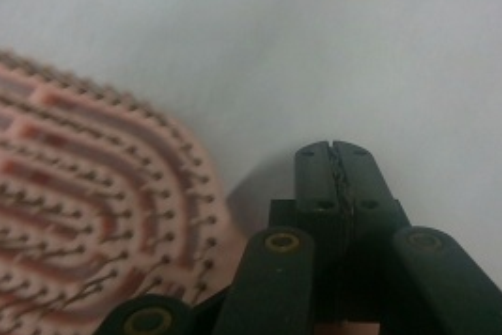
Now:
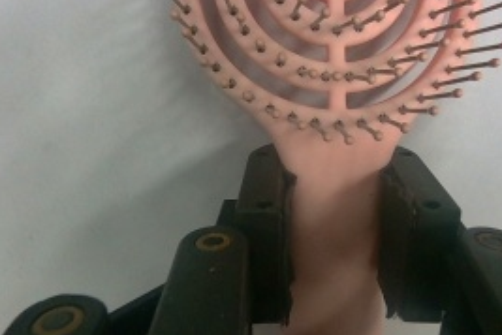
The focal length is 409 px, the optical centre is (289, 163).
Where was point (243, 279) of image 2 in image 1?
on the gripper
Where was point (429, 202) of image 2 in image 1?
on the gripper
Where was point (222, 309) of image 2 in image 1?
on the gripper
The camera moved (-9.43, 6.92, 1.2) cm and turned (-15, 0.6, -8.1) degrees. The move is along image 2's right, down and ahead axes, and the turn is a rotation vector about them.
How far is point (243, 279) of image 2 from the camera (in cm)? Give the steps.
In image 1: it moves with the camera, so can't triangulate
Depth by eye ≈ 6.4 cm
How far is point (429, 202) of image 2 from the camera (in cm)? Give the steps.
In image 1: it moves with the camera, so can't triangulate
Depth by eye ≈ 7.8 cm
